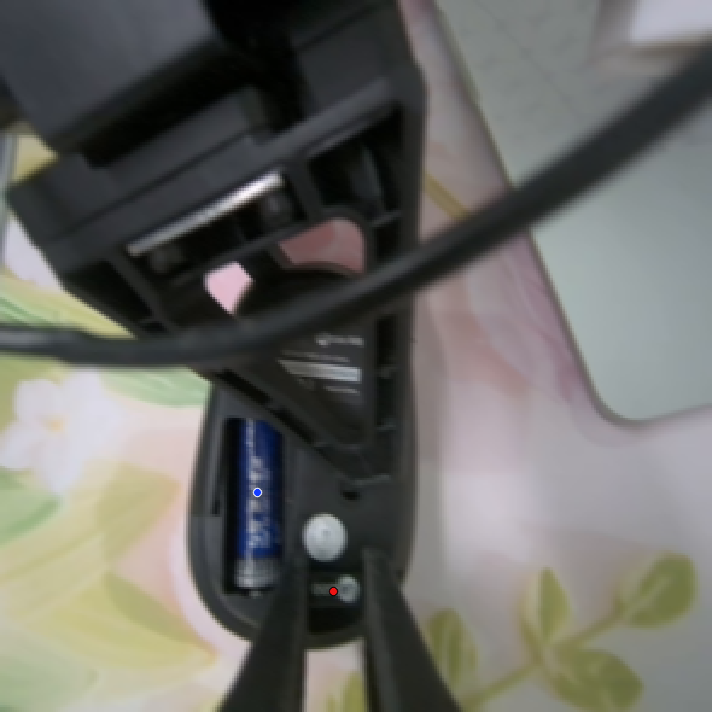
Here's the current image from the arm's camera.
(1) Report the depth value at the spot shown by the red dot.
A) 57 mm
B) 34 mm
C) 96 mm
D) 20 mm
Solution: C) 96 mm
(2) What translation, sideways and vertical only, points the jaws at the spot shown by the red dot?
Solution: 0 mm to the left, 4 mm down
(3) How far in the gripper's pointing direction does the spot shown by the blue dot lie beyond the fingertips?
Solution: 15 mm
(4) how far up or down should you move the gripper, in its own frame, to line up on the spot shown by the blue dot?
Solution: 10 mm up
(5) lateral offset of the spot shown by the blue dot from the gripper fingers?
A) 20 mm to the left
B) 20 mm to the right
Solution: A) 20 mm to the left
